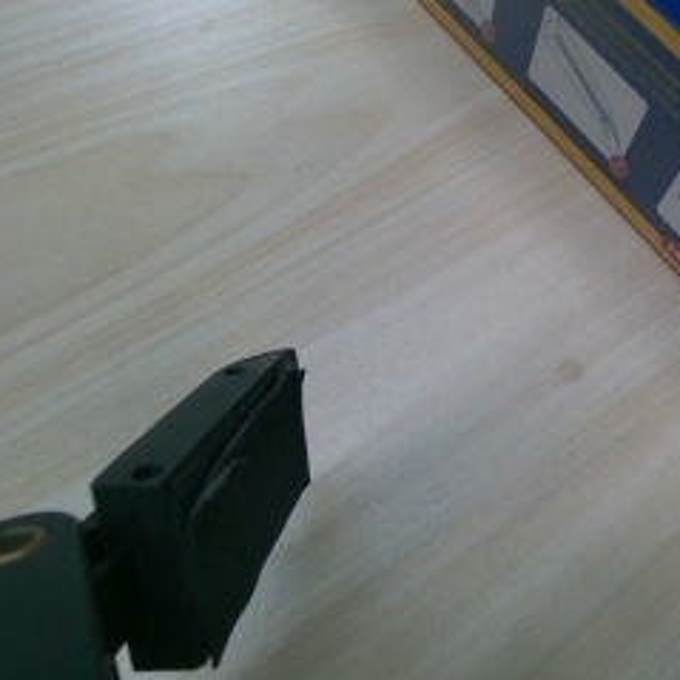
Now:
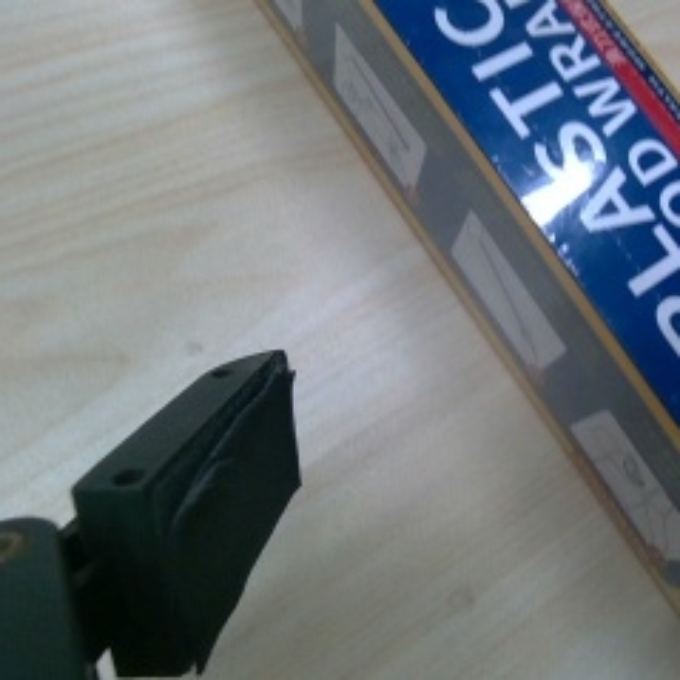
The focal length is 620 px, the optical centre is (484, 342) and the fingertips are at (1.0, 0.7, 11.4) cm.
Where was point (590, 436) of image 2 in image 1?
[678, 204]
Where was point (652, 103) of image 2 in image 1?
out of view
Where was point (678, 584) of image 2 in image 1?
out of view
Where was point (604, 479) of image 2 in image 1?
out of view
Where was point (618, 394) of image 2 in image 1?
out of view
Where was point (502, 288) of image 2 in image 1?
[579, 78]
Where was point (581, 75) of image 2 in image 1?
out of view
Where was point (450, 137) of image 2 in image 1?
out of view
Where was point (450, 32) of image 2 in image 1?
out of view
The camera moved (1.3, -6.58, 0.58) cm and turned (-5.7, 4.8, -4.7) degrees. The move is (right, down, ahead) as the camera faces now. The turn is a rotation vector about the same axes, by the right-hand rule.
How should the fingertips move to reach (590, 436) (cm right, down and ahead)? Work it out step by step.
Same point in image 1: (678, 204)
Lens distortion: small
With the camera's turn undone = (678, 204) rotated by (5.7, -4.8, 4.7) degrees = (640, 156)
Parallax in y = 156 - 436 = -280 px
Pixels from centre = 156 - 342 = -186 px
Depth = (focal length × move down - pixels from centre × move ahead) / parallax = (620 × (-6.58) - (-186) × 0.58) / (-280) = (-4079.6 - (-107.88)) / (-280) = -3971.72 / (-280) = 14.2 cm
Right of the camera = (x - centre x) × depth / focal length = (590 - 484) × 14.2 / 620 = 2.4 cm
Down from the camera = (y - centre y) × depth / focal length = (436 - 342) × 14.2 / 620 = 2.2 cm
Offset = (right, down, depth) - fingertips = (2.4, 2.2, 14.2) - (1.0, 0.7, 11.4) = (1.4, 1.5, 2.8) cm
Is that point where the fingertips would close? no
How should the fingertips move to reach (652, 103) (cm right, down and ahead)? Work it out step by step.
Same point in image 1: out of view, so can't triangulate
Depth ≈ 12.6 cm
Right of the camera = (x - centre x) × depth / focal length = (652 - 484) × 12.6 / 620 = 3.4 cm
Down from the camera = (y - centre y) × depth / focal length = (103 - 342) × 12.6 / 620 = -4.9 cm
Offset = (right, down, depth) - fingertips = (3.4, -4.9, 12.6) - (1.0, 0.7, 11.4) = (2.4, -5.6, 1.2) cm
Is that point where the fingertips would close? no
